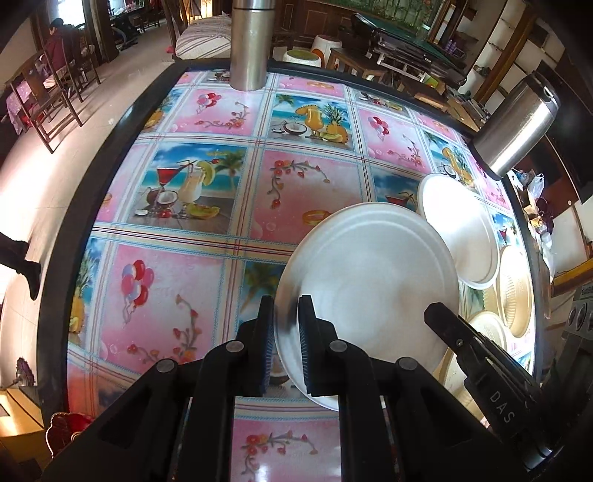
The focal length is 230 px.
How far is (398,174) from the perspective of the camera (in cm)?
29.1

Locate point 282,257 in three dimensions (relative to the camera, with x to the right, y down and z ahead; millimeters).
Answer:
(-2, 14, 222)

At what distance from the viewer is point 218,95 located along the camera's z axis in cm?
31.7

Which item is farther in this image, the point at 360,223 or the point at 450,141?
the point at 450,141

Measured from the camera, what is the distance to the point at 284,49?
1.609 metres

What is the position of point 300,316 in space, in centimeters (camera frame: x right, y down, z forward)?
(0.8, 3.5, 10.6)

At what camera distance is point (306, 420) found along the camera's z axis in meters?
0.163

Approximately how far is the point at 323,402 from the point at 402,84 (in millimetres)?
1831

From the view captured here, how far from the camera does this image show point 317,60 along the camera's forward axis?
3.986 feet

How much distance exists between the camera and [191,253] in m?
0.212

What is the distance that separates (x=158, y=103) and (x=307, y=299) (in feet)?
1.317

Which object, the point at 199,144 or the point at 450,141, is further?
the point at 450,141

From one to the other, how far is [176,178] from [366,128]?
296mm

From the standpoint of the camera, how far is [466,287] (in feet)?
0.770

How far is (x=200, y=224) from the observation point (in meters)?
0.223

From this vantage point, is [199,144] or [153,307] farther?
[199,144]

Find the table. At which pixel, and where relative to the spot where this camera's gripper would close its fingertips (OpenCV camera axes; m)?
[185,185], offset (-0.114, -0.100, 0.109)

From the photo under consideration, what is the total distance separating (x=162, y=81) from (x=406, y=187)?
49.2 cm
